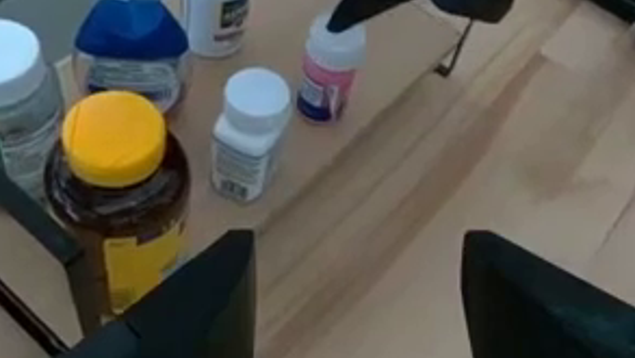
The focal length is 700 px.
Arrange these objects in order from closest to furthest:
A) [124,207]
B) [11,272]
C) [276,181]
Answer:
[124,207], [11,272], [276,181]

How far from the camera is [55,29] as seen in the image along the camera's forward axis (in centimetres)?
177.3

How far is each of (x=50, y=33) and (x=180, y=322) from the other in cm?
185.3

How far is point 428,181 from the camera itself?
56.5cm

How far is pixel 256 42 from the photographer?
0.56 metres

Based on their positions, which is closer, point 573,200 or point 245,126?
point 245,126

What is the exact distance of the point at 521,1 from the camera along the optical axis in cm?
73.0

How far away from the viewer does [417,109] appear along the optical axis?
61.1 centimetres

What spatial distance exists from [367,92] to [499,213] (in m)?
0.14

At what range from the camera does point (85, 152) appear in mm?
312

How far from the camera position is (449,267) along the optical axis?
520mm

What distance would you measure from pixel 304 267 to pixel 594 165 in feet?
0.91

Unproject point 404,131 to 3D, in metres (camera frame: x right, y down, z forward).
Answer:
(0.072, -0.041, 0.593)

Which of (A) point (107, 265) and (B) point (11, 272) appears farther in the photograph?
(B) point (11, 272)

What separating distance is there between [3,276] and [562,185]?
1.402 feet

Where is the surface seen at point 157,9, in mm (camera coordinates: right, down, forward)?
(-100, -106, 431)

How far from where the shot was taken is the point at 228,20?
51.6cm

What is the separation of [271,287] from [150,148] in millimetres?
194

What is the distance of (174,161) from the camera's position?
34.9cm

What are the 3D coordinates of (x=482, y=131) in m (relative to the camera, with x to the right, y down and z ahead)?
(0.141, -0.042, 0.607)

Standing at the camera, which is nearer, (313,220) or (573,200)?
(313,220)

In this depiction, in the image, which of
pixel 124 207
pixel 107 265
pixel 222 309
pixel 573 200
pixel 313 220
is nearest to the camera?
pixel 222 309

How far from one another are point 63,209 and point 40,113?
0.08 metres
